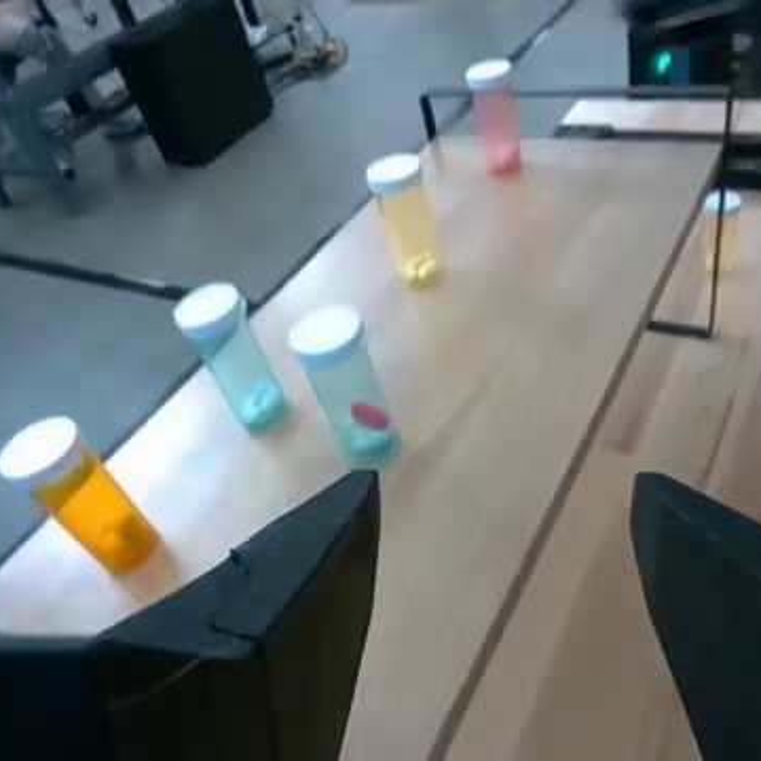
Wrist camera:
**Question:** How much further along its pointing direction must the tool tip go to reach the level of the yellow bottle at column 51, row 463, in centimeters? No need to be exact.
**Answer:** 10 cm along the approach axis.

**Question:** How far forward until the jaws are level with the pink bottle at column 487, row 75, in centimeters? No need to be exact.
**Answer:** 33 cm in the pointing direction.

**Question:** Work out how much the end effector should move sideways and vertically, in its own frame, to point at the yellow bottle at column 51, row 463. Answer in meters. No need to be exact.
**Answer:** Go 0.14 m left and 0.04 m down.

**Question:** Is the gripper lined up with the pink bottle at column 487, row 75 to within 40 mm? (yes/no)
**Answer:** No.

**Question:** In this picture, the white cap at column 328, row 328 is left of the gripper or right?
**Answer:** Left, that's it.

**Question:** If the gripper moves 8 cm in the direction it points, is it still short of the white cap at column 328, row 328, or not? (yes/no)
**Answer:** Yes.

